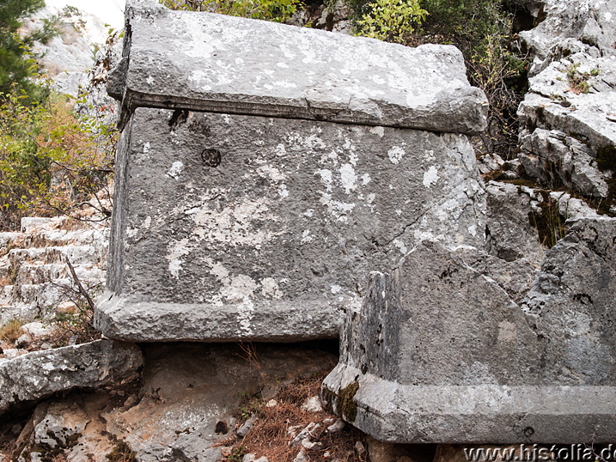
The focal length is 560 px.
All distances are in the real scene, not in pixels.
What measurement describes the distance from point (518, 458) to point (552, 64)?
4.87m

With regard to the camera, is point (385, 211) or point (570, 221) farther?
point (385, 211)

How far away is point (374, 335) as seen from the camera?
7.67 feet

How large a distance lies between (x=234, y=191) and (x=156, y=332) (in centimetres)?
80

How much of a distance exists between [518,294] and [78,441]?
90.6 inches

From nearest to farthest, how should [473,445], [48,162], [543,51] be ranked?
[473,445]
[543,51]
[48,162]

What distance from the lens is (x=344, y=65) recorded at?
321 cm

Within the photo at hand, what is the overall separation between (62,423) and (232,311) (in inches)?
44.0

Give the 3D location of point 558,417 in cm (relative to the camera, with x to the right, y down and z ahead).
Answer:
(93, 69, 209)

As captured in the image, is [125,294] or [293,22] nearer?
[125,294]

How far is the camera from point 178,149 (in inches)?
111

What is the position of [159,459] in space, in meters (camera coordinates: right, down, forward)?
(-0.72, 1.11, 2.71)

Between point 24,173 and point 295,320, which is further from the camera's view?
point 24,173

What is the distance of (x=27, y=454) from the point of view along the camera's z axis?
290cm

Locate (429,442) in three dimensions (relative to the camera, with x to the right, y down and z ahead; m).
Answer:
(0.44, 0.76, 2.02)

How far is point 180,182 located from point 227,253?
0.43 meters

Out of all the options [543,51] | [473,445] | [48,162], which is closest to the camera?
[473,445]

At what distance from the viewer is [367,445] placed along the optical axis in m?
2.35

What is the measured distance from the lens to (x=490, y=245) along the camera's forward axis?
399cm

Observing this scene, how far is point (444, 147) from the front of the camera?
3.24m

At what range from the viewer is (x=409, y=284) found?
6.84ft

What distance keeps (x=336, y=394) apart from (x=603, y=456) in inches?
42.1

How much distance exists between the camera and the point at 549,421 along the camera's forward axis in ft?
6.83
